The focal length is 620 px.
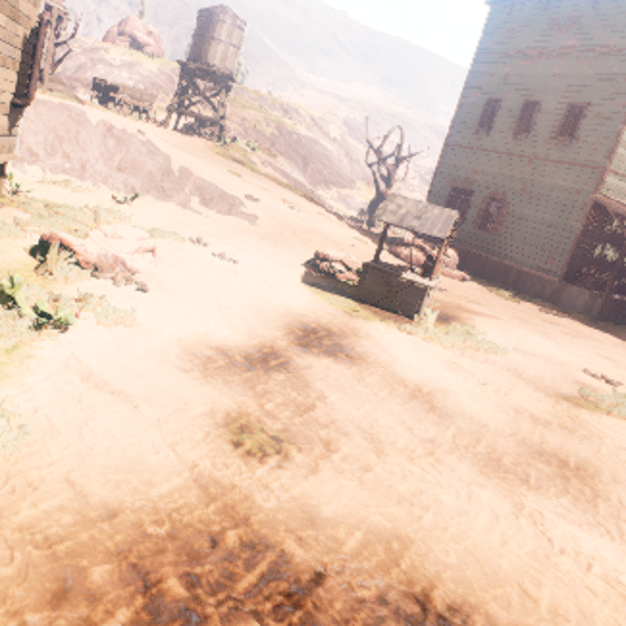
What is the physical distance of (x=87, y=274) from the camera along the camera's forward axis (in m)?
8.86

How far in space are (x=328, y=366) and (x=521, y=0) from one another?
23747mm

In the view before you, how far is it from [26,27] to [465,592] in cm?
1227

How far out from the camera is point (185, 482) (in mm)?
4563

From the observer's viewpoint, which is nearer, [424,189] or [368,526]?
[368,526]

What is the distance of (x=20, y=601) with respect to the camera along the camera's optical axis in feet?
9.92

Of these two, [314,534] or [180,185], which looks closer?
[314,534]

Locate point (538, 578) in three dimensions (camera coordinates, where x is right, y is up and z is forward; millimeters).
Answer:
(1645, -1985, 4940)

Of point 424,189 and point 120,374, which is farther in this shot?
point 424,189

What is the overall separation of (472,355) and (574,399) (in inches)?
74.8

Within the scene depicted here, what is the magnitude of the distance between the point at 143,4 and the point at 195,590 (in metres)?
61.2

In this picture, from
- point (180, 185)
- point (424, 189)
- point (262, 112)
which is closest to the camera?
point (180, 185)

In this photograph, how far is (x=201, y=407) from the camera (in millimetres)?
5871

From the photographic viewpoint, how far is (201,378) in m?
6.60

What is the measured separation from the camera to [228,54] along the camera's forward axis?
31.1m

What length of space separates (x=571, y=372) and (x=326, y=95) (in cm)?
7259

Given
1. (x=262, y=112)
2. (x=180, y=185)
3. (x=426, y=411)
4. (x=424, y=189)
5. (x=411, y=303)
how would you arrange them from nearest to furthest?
(x=426, y=411) → (x=411, y=303) → (x=180, y=185) → (x=262, y=112) → (x=424, y=189)

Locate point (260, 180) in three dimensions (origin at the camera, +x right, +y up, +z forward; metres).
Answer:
(-2.60, 6.31, 28.87)

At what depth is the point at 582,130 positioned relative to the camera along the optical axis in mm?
23261

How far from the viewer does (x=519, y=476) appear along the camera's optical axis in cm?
680

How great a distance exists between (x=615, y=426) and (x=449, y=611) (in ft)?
20.5

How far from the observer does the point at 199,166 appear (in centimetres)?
2116

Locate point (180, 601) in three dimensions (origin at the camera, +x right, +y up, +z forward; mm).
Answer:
(-759, -1608, 3419)
